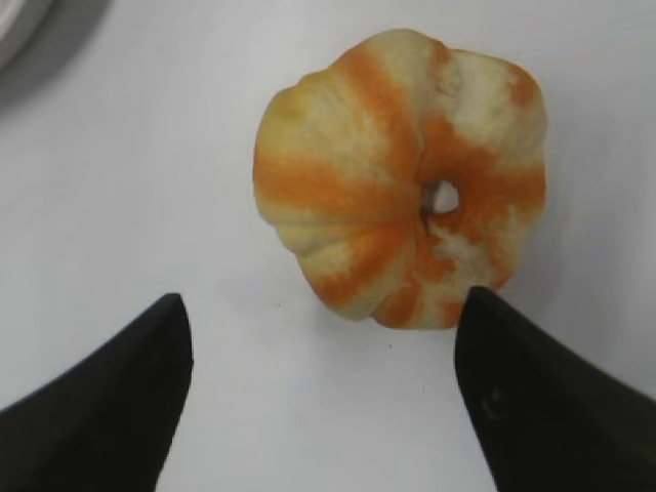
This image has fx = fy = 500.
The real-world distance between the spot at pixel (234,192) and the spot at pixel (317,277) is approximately 2.4 inches.
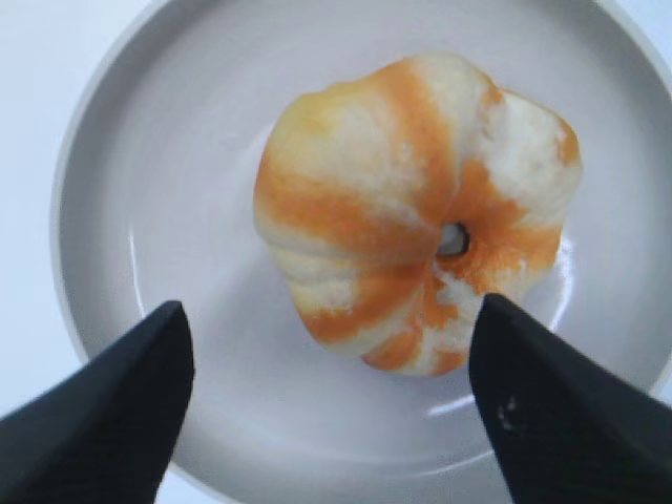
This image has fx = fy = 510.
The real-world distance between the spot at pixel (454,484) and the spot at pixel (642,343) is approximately 3.5 inches.
